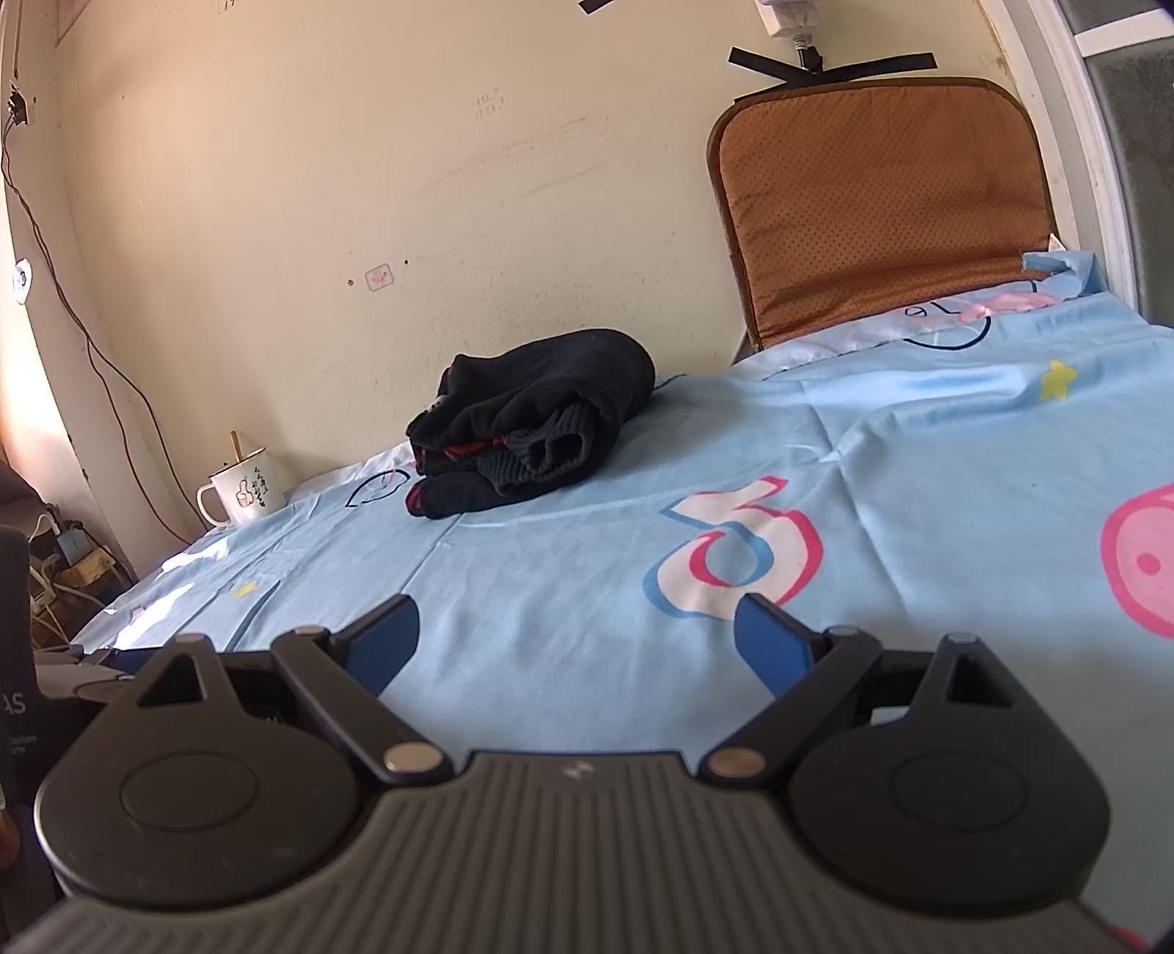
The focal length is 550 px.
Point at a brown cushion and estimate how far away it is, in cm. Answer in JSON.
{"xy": [874, 197], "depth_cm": 41.9}
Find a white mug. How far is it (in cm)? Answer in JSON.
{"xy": [250, 488], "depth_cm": 63.5}
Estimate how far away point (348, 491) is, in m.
0.597
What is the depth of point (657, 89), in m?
0.441
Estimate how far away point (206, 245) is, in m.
0.595
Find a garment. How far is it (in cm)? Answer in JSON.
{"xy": [523, 422], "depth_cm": 38.0}
